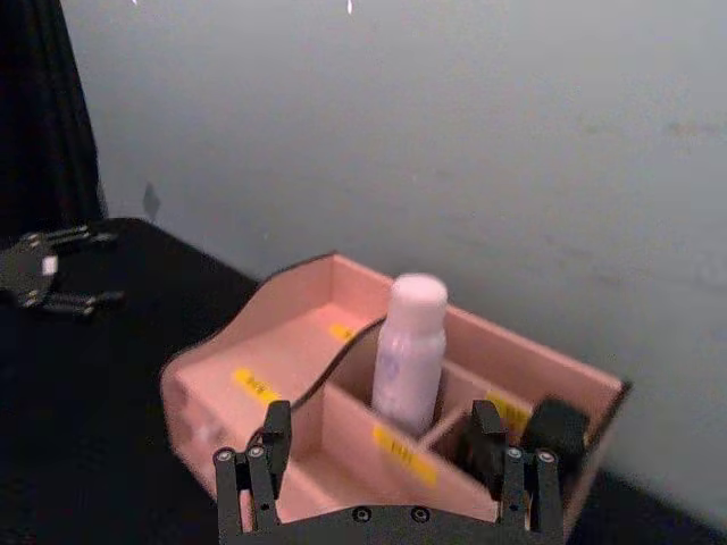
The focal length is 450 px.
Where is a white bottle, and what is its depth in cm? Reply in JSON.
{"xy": [407, 375], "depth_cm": 28.0}
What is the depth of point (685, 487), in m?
0.368
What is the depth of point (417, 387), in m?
0.286
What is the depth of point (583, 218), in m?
0.357
